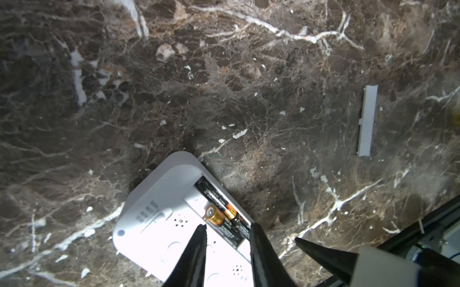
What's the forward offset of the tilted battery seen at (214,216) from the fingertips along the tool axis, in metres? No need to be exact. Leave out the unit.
0.02
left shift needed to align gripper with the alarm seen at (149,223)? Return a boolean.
true
